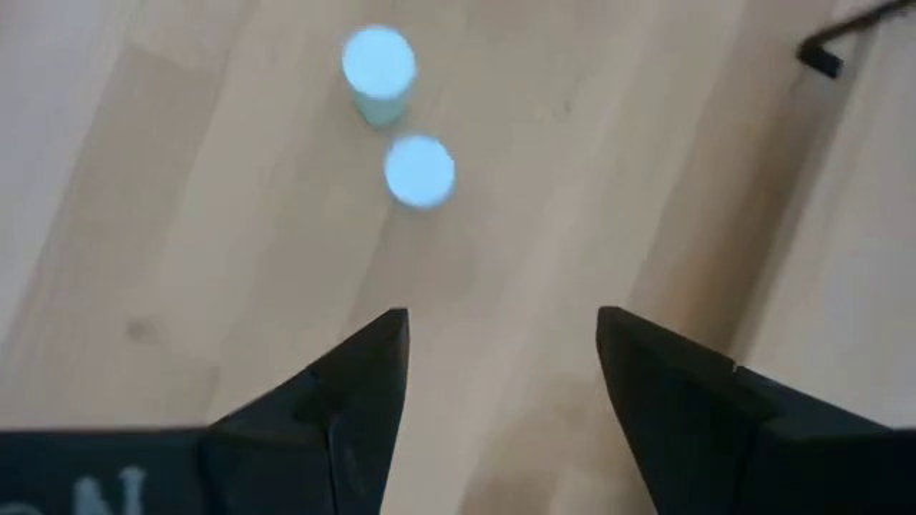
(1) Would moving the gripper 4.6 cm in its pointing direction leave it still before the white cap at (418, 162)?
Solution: Yes
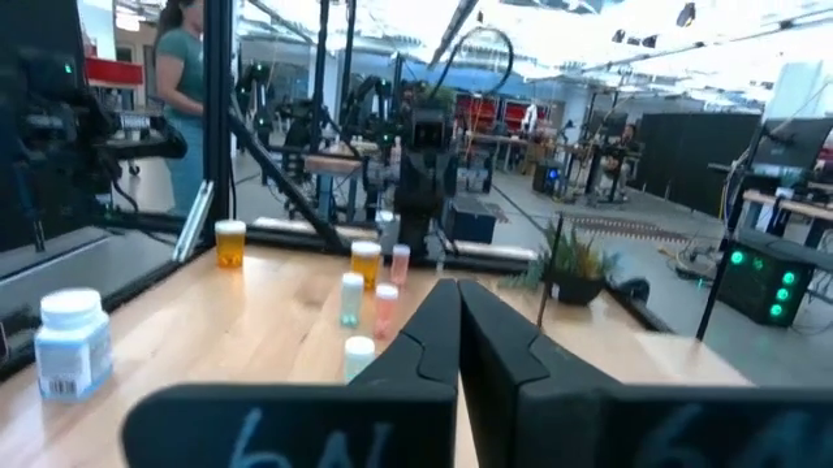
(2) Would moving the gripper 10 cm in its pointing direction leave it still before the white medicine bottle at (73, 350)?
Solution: Yes
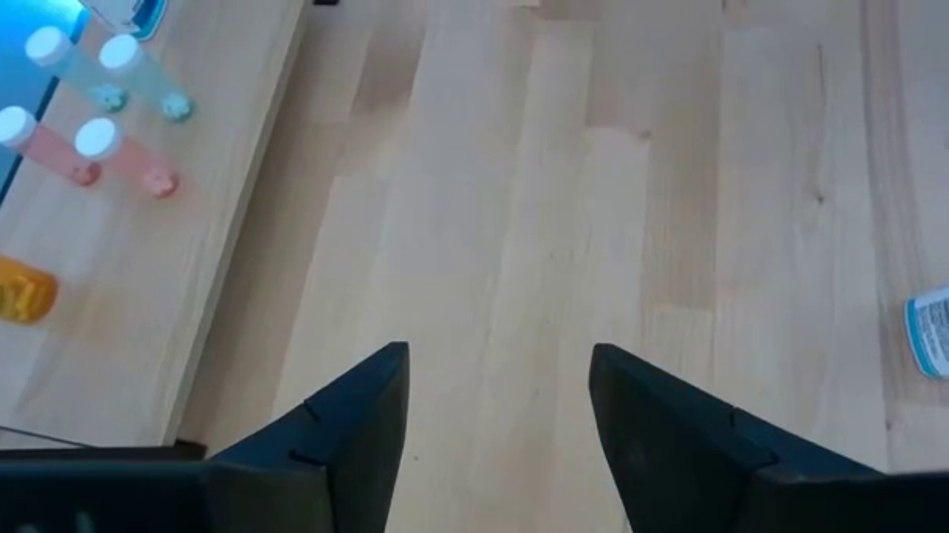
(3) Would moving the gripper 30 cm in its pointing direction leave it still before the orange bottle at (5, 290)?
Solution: No
